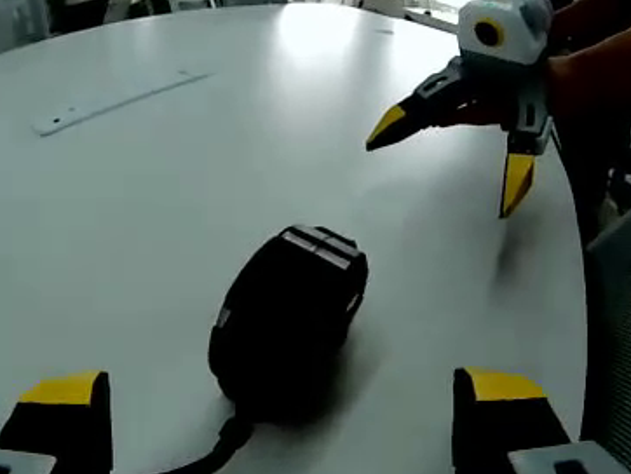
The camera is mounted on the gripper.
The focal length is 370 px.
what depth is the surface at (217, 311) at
approximately 0.218 meters
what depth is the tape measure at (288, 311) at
approximately 0.142 meters
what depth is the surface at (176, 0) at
approximately 2.700 meters
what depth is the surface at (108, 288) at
approximately 0.212 meters
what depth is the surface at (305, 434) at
approximately 0.170 meters
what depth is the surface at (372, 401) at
approximately 0.189 meters
